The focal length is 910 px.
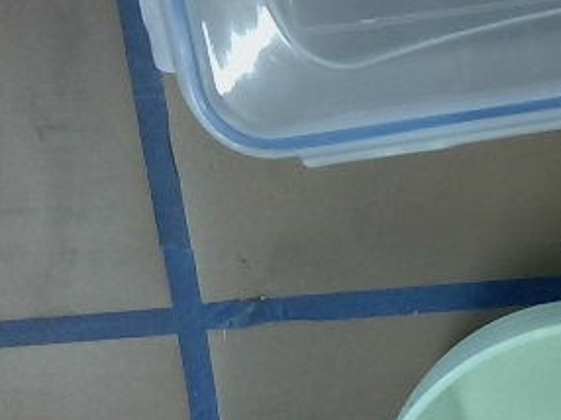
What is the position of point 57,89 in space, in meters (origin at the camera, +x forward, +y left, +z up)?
(0.297, 0.069, 0.038)

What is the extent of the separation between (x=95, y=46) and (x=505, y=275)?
15.1cm

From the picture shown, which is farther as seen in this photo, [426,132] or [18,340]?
[18,340]

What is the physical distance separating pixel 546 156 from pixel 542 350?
0.066 m

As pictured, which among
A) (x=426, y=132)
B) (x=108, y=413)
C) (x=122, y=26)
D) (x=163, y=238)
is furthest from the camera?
(x=108, y=413)

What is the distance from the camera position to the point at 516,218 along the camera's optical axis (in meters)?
0.290

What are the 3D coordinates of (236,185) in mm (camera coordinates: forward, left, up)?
(299, 14, 8)

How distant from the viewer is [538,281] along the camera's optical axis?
0.296m

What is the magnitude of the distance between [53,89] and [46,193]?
0.035m

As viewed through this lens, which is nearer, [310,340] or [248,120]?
[248,120]

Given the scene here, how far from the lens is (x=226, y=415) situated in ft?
1.071

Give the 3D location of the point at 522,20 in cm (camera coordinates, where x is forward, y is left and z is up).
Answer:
(26.6, -7.3, 5.7)

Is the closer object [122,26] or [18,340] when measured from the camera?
[122,26]

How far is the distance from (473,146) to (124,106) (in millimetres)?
111

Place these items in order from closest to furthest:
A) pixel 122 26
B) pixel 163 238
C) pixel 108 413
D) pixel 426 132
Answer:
pixel 426 132, pixel 122 26, pixel 163 238, pixel 108 413

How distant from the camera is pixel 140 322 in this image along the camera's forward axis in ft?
1.047

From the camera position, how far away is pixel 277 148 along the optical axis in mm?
211

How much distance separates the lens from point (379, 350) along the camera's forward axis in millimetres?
312

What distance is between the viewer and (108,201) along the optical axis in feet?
1.007

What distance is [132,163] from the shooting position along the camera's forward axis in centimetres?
30.2

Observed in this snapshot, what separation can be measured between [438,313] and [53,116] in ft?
0.460

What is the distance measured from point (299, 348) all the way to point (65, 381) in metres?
0.082

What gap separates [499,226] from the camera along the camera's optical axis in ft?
0.956
